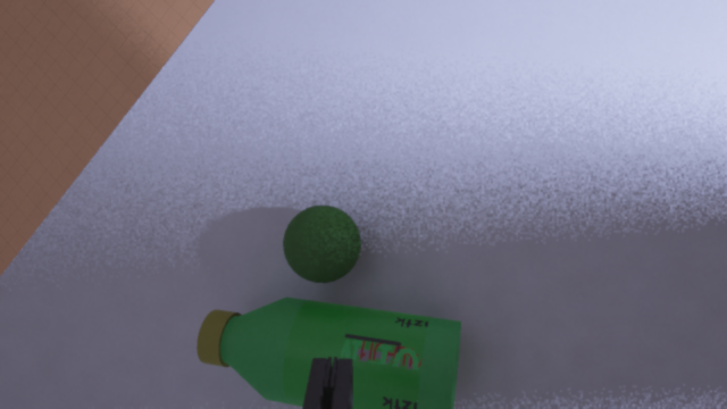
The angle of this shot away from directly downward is 14°.
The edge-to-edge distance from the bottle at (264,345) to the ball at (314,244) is 10 millimeters.
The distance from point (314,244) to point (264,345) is 55 millimeters.
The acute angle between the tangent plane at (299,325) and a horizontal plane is 43°.
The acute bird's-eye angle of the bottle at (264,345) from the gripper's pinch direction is 5°.
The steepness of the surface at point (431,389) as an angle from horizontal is 2°.
